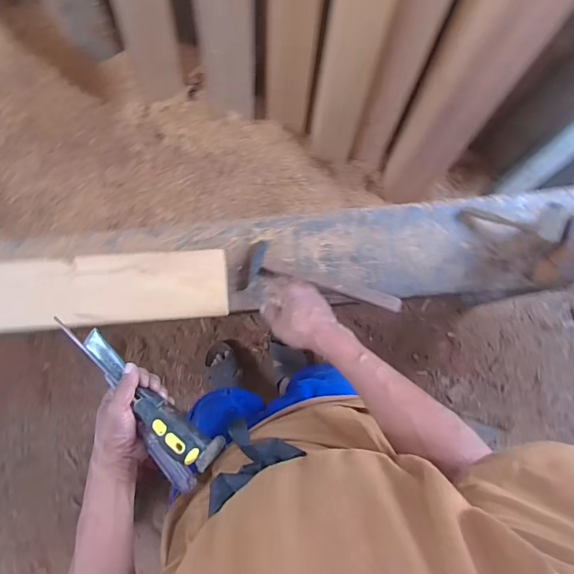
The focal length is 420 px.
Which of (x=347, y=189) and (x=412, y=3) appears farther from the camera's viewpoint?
(x=347, y=189)

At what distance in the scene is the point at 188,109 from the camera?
3.291 ft

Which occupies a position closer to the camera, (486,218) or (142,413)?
(142,413)

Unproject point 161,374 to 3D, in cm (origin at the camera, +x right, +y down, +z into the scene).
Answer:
(-40.9, 27.1, 136.8)

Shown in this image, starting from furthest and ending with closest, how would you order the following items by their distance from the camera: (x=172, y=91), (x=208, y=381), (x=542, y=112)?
(x=208, y=381) > (x=542, y=112) > (x=172, y=91)

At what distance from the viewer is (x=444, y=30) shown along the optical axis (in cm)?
86.2

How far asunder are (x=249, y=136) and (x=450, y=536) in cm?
97.9

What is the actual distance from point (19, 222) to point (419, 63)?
987 mm

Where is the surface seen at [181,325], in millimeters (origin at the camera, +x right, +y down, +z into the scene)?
(-348, 117, 1369)

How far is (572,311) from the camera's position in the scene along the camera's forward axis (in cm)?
140.7

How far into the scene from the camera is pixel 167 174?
40.75 inches

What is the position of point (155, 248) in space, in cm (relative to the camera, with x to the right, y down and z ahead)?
(-25.0, -7.7, 77.5)

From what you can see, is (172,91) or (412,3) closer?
(412,3)

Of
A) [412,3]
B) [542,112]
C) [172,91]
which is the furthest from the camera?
[542,112]

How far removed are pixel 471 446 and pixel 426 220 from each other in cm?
47.5

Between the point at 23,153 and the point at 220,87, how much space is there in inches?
18.54

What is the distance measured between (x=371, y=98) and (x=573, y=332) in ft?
3.250

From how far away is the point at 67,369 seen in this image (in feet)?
4.548

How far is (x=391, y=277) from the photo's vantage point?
81.1 cm

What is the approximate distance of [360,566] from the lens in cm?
27.8

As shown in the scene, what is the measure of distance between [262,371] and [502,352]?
763mm

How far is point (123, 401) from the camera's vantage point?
54.6cm

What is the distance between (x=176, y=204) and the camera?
0.994m
